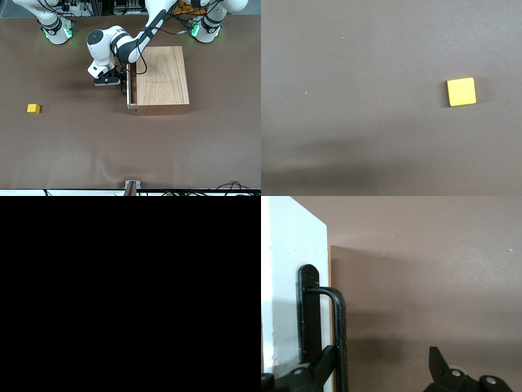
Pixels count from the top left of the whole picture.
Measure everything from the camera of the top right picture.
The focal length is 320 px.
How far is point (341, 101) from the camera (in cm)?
66.6
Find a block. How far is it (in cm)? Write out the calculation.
Location: (460, 92)
Edge pixels: (447, 93), (476, 90)
Span in the image = √((476 − 447)² + (93 − 90)²) = 29 px
True span ≈ 5.7 cm
Depth = focal length × true span / span in the image = 320 × 5.7 / 29 = 62.9 cm
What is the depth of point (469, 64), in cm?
65.1
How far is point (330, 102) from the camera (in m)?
0.667
